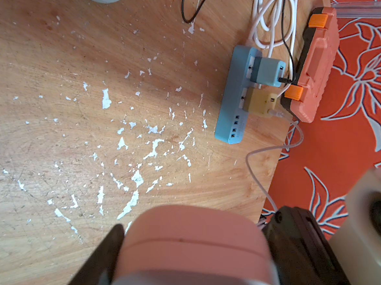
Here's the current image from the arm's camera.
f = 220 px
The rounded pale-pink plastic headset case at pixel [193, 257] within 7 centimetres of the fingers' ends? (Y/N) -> Y
